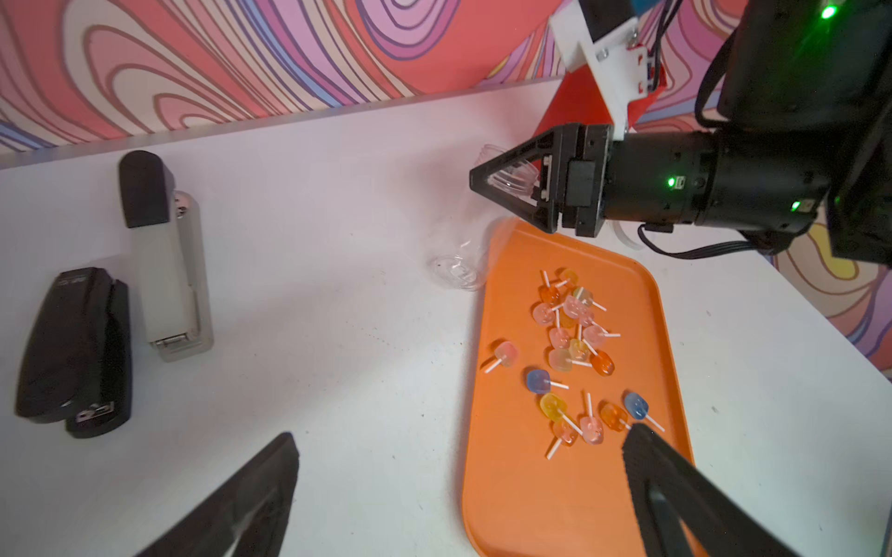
With a barrier placed midway between the lollipops and the grey stapler, which side of it in the image, left or right, would the arm reach to grab the grey stapler?
left
Turned upside down by a half turn, would the image show the grey stapler in its right half?
yes
